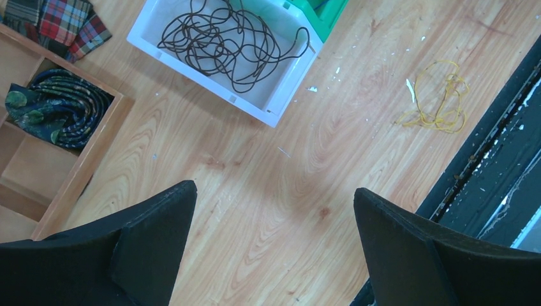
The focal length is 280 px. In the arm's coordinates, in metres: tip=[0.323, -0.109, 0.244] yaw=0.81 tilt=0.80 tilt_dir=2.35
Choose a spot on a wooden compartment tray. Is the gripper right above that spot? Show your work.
Wooden compartment tray: at (46, 171)
Where the gripper would land: (271, 157)
Error right in the picture ≈ -0.286 m
Error up in the picture ≈ -0.021 m
Picture right, in the arm's axes = (cos(yaw), sin(yaw)) = (cos(0.81), sin(0.81)) = (0.689, 0.724)
Picture up, in the arm's axes = (-sin(yaw), cos(yaw)) = (-0.724, 0.689)
Move = error right * picture right + error up * picture up = -0.286 * (0.689, 0.724) + (-0.021) * (-0.724, 0.689) = (-0.182, -0.222) m
Target = tip + move = (0.323, -0.109) + (-0.182, -0.222) = (0.141, -0.331) m
Length of the move = sqrt((-0.182)^2 + (-0.222)^2) = 0.287 m
Lined up (within 0.02 m)? 0.287 >= 0.02, so no
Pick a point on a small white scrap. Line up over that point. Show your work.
Small white scrap: at (408, 84)
Where the gripper would land: (271, 157)
Error right in the picture ≈ 0.188 m
Error up in the picture ≈ 0.104 m
Picture right, in the arm's axes = (cos(yaw), sin(yaw)) = (cos(0.81), sin(0.81)) = (0.689, 0.724)
Picture up, in the arm's axes = (-sin(yaw), cos(yaw)) = (-0.724, 0.689)
Move = error right * picture right + error up * picture up = 0.188 * (0.689, 0.724) + 0.104 * (-0.724, 0.689) = (0.054, 0.208) m
Target = tip + move = (0.323, -0.109) + (0.054, 0.208) = (0.377, 0.099) m
Length of the move = sqrt(0.054^2 + 0.208^2) = 0.215 m
Lined up before the move (within 0.02 m)? 0.215 >= 0.02, so no
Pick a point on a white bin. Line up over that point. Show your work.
White bin: at (279, 92)
Where the gripper would land: (271, 157)
Error right in the picture ≈ 0.008 m
Error up in the picture ≈ 0.082 m
Picture right, in the arm's axes = (cos(yaw), sin(yaw)) = (cos(0.81), sin(0.81)) = (0.689, 0.724)
Picture up, in the arm's axes = (-sin(yaw), cos(yaw)) = (-0.724, 0.689)
Move = error right * picture right + error up * picture up = 0.008 * (0.689, 0.724) + 0.082 * (-0.724, 0.689) = (-0.054, 0.062) m
Target = tip + move = (0.323, -0.109) + (-0.054, 0.062) = (0.269, -0.047) m
Length of the move = sqrt((-0.054)^2 + 0.062^2) = 0.082 m
Lined up before the move (within 0.02 m)? 0.082 >= 0.02, so no
